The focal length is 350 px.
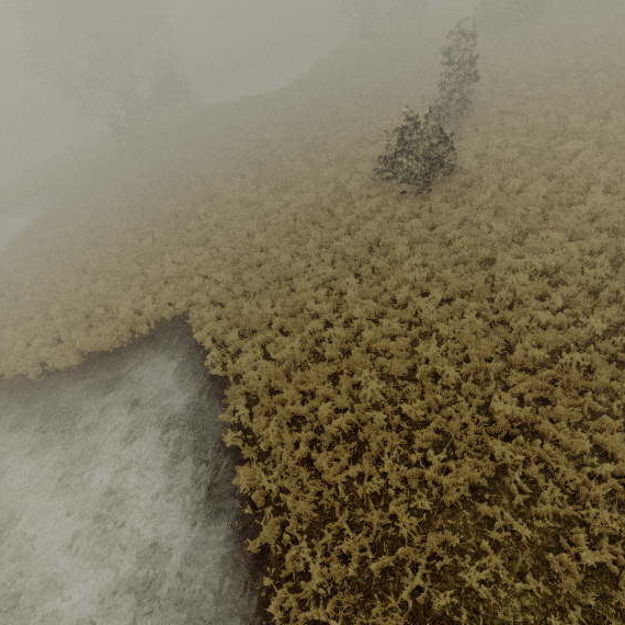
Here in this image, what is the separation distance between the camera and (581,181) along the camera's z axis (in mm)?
11822

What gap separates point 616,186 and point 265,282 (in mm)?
11889

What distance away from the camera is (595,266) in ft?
31.2

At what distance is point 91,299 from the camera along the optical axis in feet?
53.9

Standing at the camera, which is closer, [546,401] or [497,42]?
[546,401]

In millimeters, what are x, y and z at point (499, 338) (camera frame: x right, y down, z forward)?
(4579, 632, 8480)

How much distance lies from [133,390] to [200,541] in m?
5.89

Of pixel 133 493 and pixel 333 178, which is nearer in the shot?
pixel 133 493

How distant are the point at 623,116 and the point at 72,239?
2976 cm

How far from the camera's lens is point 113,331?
13984 mm

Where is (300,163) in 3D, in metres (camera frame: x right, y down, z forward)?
(-0.66, -8.78, 20.91)

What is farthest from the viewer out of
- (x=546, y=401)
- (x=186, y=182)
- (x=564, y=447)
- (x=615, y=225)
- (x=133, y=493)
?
(x=186, y=182)

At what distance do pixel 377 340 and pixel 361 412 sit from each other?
7.01 feet

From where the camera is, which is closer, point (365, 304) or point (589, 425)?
point (589, 425)

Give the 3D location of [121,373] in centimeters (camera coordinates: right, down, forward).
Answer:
(-676, 216, 1253)

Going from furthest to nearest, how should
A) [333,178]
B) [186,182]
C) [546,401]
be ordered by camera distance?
[186,182] → [333,178] → [546,401]

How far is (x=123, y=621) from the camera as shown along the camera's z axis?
710cm

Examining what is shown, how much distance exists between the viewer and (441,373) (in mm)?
8556

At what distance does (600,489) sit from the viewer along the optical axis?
20.0 ft

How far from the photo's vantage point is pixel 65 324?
50.7 ft

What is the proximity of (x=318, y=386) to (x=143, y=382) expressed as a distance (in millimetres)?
6632

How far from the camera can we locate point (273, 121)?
2962cm

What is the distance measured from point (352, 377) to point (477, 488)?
376 cm
